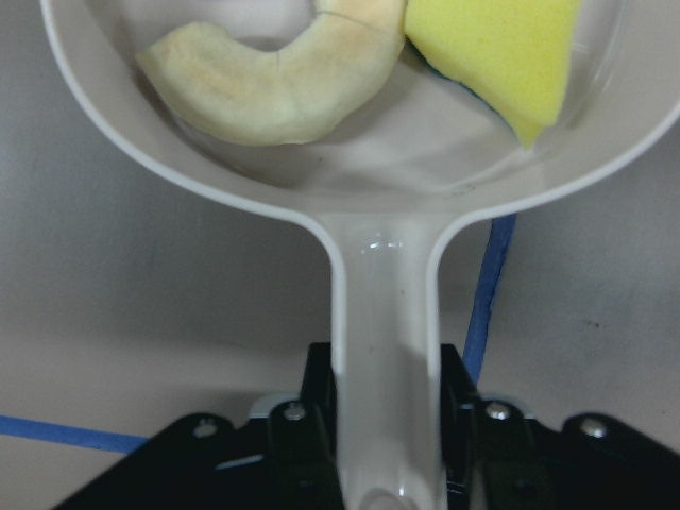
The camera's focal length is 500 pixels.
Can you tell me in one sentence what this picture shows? A black gripper holds the handle of a white, round-rimmed dish containing a pale, curved, banana-like object and a yellow piece that looks like sponge, above a greyish surface marked with blue strips.
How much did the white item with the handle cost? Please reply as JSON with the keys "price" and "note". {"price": null, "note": "The price can't be told from the photo."}
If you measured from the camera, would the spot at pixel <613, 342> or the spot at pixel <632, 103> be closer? the spot at pixel <632, 103>
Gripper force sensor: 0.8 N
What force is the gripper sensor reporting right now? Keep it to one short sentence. The gripper force sensor reads 0.8 N.
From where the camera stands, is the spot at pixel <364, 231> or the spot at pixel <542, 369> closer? the spot at pixel <364, 231>
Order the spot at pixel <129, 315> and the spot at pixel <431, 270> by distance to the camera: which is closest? the spot at pixel <431, 270>
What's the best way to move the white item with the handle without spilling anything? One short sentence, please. Grip the handle firmly and keep it level while moving it slowly.
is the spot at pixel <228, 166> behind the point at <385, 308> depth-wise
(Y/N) Y
